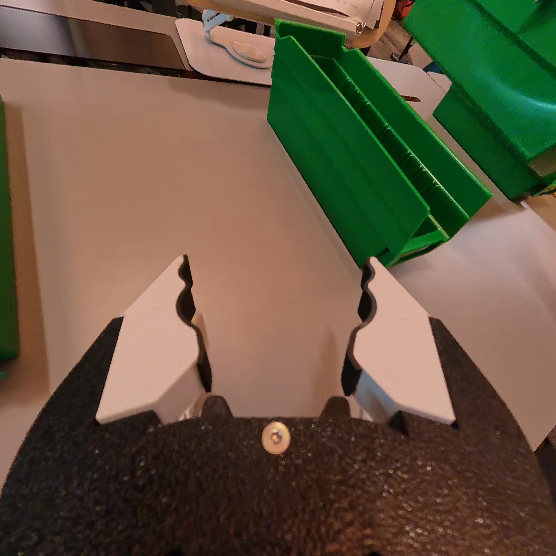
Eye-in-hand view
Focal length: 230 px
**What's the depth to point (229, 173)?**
I'd say 27.8 centimetres.

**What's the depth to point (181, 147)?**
I'd say 27.4 centimetres.

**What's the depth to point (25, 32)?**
I'd say 28.3 centimetres.

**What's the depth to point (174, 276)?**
I'd say 10.8 centimetres.

